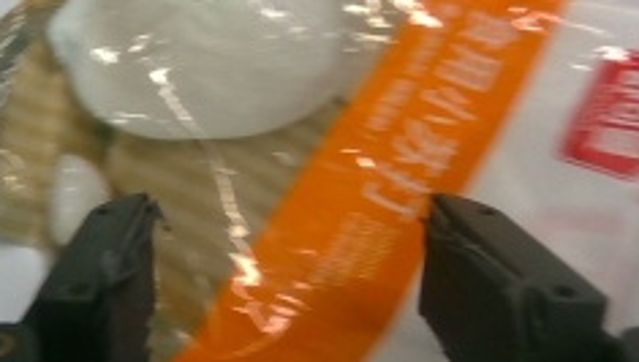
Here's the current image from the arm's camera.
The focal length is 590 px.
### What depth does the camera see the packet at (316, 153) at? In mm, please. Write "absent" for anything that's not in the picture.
151

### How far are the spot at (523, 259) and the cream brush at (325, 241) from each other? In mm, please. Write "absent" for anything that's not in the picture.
absent

